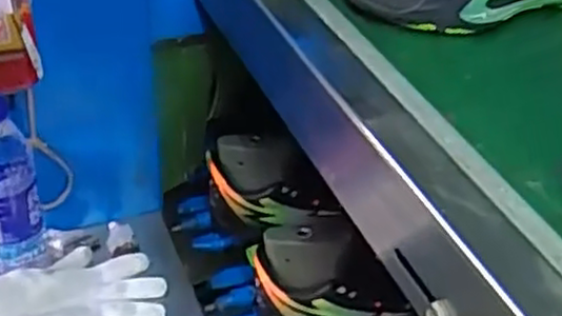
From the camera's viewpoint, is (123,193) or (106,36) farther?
(123,193)

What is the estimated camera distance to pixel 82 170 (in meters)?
0.894

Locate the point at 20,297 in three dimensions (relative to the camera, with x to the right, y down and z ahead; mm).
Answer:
(-275, 147, 806)

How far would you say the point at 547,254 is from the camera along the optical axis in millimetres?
403

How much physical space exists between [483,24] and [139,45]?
393 mm

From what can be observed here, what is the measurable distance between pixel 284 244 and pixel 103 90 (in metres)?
0.268

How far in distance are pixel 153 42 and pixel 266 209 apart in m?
0.248

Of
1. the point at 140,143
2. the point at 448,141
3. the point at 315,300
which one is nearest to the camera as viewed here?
the point at 448,141

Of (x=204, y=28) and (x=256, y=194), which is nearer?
(x=204, y=28)

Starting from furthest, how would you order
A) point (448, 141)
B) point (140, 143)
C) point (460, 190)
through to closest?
point (140, 143), point (448, 141), point (460, 190)

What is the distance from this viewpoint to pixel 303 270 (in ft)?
2.638

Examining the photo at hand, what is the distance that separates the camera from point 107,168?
2.957 feet

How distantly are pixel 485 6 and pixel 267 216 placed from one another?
0.441 metres

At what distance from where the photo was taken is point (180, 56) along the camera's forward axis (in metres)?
0.876

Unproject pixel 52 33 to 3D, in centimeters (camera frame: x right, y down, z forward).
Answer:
(-23.8, -13.0, 78.4)

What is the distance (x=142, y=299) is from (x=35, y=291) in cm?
11.4

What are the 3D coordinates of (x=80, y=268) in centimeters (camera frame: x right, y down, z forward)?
(-22.6, 12.4, 86.0)

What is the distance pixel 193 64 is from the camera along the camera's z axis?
888mm

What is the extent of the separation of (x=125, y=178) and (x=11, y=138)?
6.46 inches

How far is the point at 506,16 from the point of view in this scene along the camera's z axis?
23.49 inches

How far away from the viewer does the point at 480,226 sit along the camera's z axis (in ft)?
1.343

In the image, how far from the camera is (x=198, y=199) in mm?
1006

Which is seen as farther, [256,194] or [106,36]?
[256,194]
